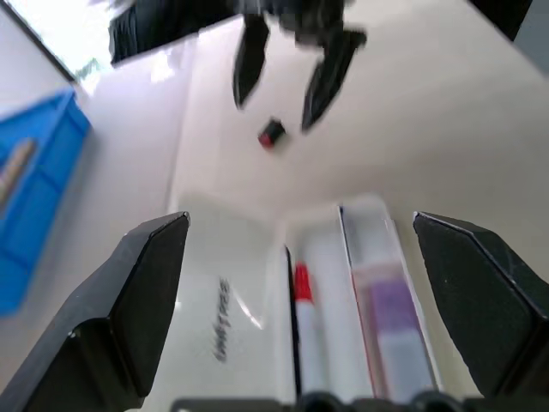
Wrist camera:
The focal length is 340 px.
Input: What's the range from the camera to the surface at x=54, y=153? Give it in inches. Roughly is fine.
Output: Roughly 19 in.
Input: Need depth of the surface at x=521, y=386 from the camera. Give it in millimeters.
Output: Roughly 63 mm from the viewpoint.
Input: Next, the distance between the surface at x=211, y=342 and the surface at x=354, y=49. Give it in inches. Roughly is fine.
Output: Close to 8 in.
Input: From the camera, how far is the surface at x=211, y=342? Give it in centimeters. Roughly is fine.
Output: Somewhere near 21 cm.
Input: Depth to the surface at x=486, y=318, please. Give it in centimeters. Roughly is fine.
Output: Around 7 cm.
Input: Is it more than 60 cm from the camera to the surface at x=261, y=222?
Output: No
